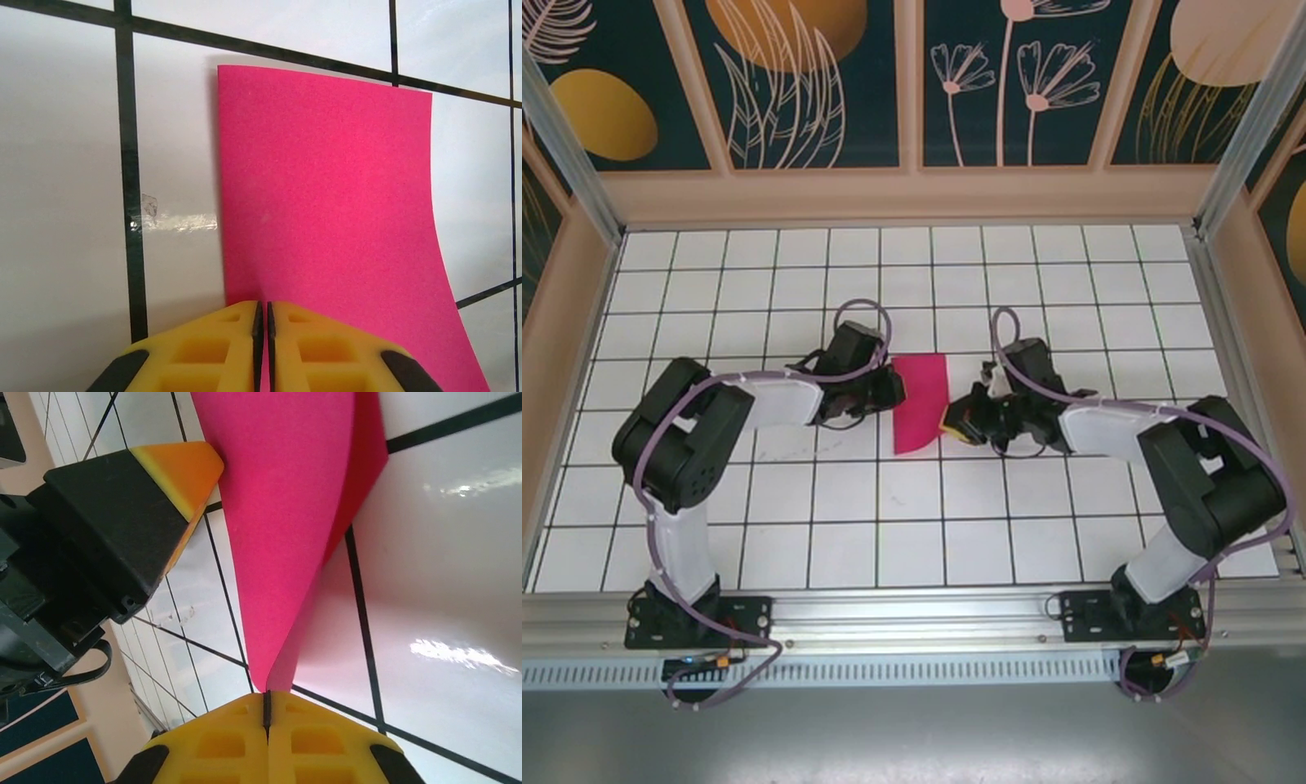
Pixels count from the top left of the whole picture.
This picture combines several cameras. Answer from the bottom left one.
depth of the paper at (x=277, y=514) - 0.13 m.
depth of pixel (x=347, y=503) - 0.11 m.
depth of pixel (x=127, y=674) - 0.70 m.
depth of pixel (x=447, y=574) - 0.09 m.
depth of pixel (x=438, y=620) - 0.10 m.
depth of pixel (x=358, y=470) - 0.10 m.
